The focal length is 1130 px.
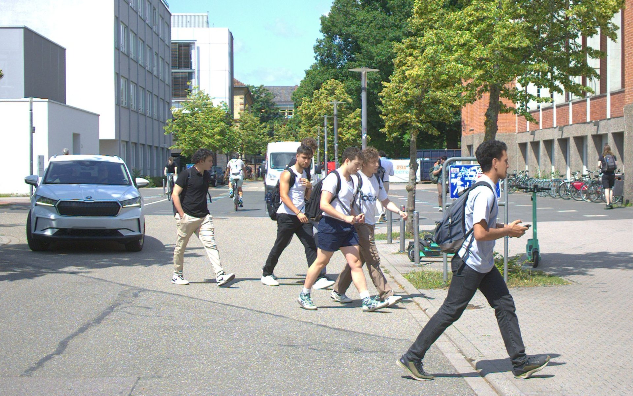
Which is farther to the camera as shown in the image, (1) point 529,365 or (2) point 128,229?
(2) point 128,229

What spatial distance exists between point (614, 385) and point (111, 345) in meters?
4.24

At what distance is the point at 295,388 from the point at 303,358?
4.11 ft

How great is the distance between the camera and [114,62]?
236ft

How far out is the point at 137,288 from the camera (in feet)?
47.0

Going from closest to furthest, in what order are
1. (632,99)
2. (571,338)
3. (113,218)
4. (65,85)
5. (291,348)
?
1. (291,348)
2. (571,338)
3. (113,218)
4. (632,99)
5. (65,85)

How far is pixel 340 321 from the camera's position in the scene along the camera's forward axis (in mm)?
11623

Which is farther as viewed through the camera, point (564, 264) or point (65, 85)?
point (65, 85)

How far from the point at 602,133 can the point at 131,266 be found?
108 feet

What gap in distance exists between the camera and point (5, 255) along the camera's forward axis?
728 inches

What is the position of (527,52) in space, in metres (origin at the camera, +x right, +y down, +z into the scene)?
(2.61, -1.73, 13.86)

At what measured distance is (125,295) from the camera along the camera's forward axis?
1341 centimetres

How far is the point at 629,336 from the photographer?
34.2 feet

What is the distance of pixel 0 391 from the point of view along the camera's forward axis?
25.5 ft

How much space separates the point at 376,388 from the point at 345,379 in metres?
0.43

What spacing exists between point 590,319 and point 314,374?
4.16 m

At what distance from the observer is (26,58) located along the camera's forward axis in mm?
55067

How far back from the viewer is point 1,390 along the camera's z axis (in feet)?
25.5

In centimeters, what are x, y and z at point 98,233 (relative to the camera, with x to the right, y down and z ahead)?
(-355, 64, 1854)

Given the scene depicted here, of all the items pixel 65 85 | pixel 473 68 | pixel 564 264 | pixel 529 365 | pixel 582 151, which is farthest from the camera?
pixel 65 85

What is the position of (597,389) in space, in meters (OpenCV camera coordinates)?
(2.00, 1.37, 7.98)

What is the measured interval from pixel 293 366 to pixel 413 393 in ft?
4.11

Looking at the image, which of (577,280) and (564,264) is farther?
(564,264)
